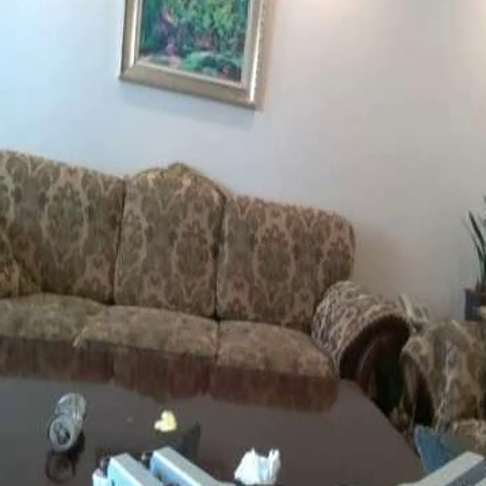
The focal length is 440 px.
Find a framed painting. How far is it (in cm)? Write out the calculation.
Position in the image: (196, 12)
Endpoints: (125, 23), (263, 34)
Size in the image = sqrt((263 - 125)**2 + (34 - 23)**2) = 138 px
Actual size ~ 78.9 cm
Depth = focal length * actual size / size in the image = 440 * 78.9 / 138 = 251.6 cm
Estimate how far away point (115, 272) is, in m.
2.332
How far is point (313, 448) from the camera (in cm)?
100.5
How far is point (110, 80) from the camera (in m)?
2.549
